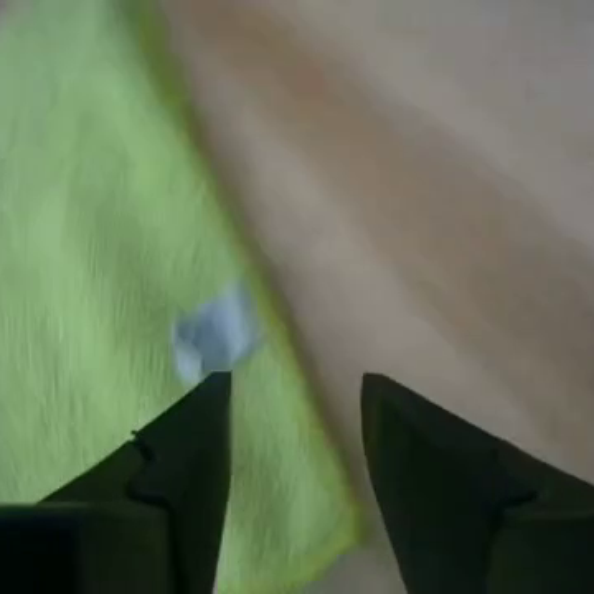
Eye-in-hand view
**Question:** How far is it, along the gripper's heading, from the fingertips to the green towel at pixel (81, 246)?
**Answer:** Approx. 0.107 meters.

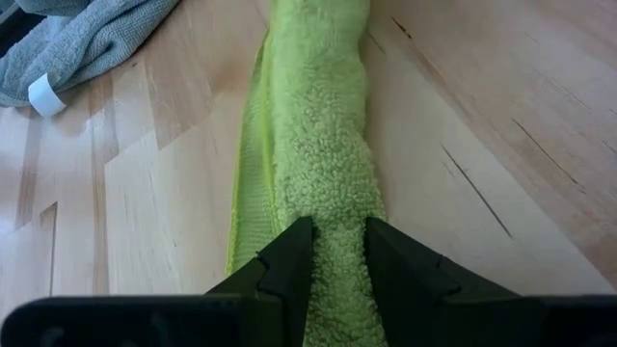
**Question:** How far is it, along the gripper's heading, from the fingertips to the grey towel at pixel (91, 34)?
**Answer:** Approx. 0.109 meters.

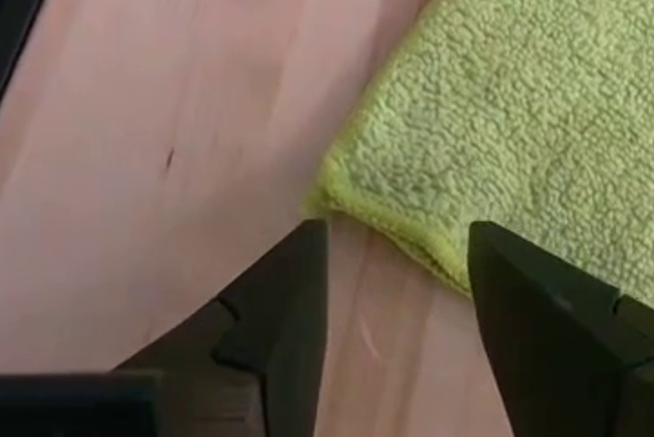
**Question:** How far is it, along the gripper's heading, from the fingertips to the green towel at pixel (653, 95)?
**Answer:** Approx. 0.046 meters.

